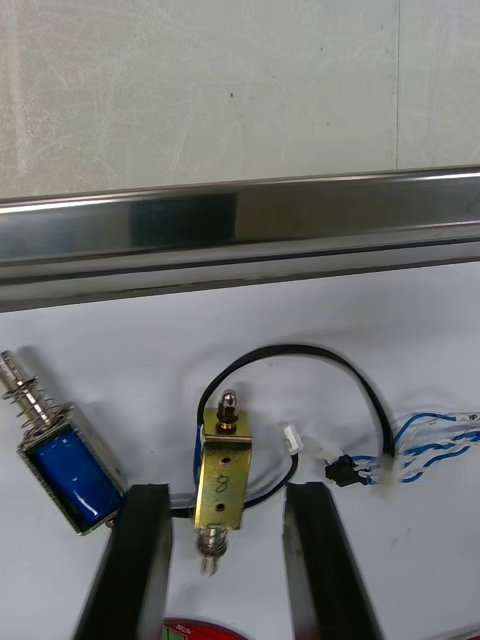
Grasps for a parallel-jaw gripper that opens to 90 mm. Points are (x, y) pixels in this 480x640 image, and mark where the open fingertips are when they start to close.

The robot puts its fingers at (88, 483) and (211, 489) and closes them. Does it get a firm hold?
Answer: No

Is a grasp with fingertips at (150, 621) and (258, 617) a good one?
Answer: No

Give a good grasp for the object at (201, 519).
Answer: [[156, 487], [275, 487]]

